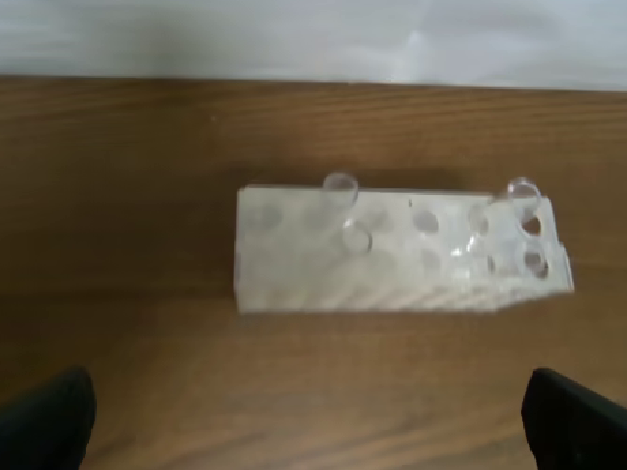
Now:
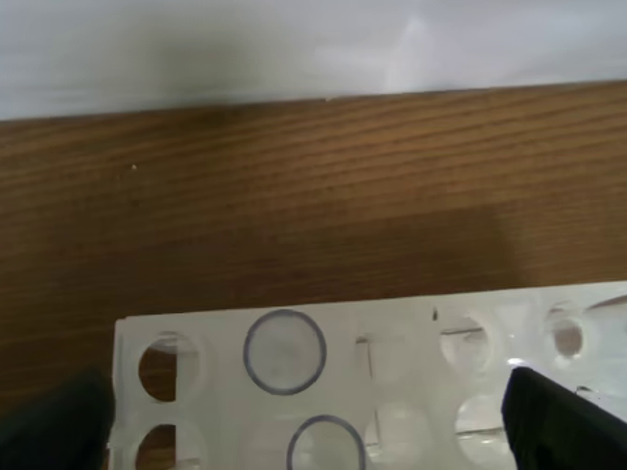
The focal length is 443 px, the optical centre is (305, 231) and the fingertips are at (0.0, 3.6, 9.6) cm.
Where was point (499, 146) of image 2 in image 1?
[466, 128]
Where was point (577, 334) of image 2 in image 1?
[486, 223]
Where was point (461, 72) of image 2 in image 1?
[445, 73]
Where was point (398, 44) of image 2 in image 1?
[402, 49]
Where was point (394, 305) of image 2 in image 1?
[389, 196]
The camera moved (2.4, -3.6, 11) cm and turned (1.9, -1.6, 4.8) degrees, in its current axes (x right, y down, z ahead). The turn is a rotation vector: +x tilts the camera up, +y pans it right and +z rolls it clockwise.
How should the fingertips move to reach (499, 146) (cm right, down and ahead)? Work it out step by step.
Match in image 1: (466, 128)
Lens distortion: small
Without the rotation = (466, 128) rotated by (-1.9, 1.6, -4.8) degrees = (470, 129)
Shift in x = 470 − 499 = -29 px
Pixels from centre = 470 − 305 = 165 px
Depth = (focal length × move right − pixels from centre × move ahead) / shift = (443 × 2.4 − 165 × 11) / (-29) = (1063.2 − 1815) / (-29) = -751.8 / (-29) = 25.9 cm
Right of the camera = (x − centre x) × depth / focal length = (499 − 305) × 25.9 / 443 = 11.3 cm
Down from the camera = (y − centre y) × depth / focal length = (146 − 231) × 25.9 / 443 = -5.0 cm
From the fingertips = (right, down, depth) − fingertips = (11.3, -5.0, 25.9) − (0.0, 3.6, 9.6) = (11.3, -8.6, 16.3) cm
Between the fingers? no
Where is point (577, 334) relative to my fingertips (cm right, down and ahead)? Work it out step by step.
Match in image 1: (486, 223)
Lens distortion: small
Without the rotation = (486, 223) rotated by (-1.9, 1.6, -4.8) degrees = (500, 222)
Shift in y = 222 − 334 = -112 px
Pixels from centre = 222 − 231 = -9 px
Depth = (focal length × move down − pixels from centre × move ahead) / shift = (443 × (-3.6) − (-9) × 11) / (-112) = (-1594.8 − (-99)) / (-112) = -1495.8 / (-112) = 13.4 cm
Right of the camera = (x − centre x) × depth / focal length = (577 − 305) × 13.4 / 443 = 8.2 cm
Down from the camera = (y − centre y) × depth / focal length = (334 − 231) × 13.4 / 443 = 3.1 cm
From the fingertips = (right, down, depth) − fingertips = (8.2, 3.1, 13.4) − (0.0, 3.6, 9.6) = (8.2, -0.5, 3.8) cm
Between the fingers? no
